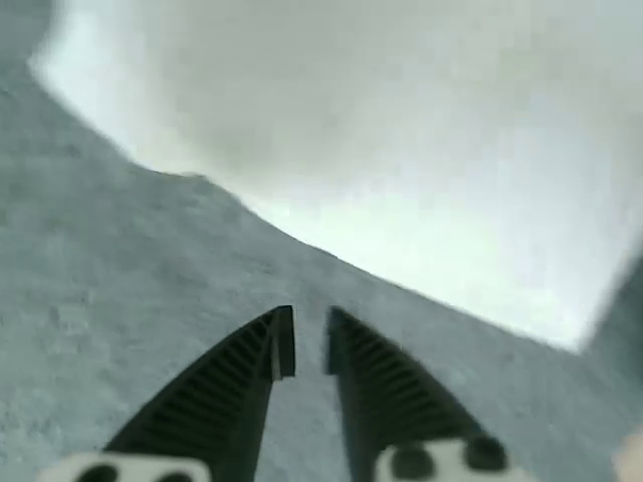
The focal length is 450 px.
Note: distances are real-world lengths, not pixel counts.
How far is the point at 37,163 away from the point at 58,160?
1.0cm

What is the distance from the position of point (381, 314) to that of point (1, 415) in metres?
0.217

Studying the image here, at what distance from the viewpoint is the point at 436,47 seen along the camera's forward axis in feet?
0.526

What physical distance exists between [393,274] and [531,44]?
98mm

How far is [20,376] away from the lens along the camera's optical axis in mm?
236

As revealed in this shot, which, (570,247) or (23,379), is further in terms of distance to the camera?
(23,379)

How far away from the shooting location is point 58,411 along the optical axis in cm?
24.0

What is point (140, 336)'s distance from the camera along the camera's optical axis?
21.7cm

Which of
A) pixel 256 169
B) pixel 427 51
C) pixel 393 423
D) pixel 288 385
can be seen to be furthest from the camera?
pixel 288 385

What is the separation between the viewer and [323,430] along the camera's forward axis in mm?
222

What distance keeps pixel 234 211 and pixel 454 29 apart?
107 mm

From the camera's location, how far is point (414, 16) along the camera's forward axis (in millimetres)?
158

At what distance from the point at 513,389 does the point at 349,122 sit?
136mm

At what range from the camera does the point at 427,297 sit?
0.193m

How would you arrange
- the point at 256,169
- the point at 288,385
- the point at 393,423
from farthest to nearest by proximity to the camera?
the point at 288,385, the point at 256,169, the point at 393,423

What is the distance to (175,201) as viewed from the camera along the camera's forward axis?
0.628 feet

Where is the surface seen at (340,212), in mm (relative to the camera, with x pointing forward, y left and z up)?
(185, -8, 12)

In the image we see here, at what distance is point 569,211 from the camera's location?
0.571 ft

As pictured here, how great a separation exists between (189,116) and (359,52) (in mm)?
70

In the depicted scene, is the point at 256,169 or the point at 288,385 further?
the point at 288,385

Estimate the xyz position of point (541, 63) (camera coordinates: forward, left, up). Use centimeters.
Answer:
(15.8, -7.7, 6.2)

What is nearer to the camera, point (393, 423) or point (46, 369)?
point (393, 423)

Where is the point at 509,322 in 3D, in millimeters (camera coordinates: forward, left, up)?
(191, -80, -34)
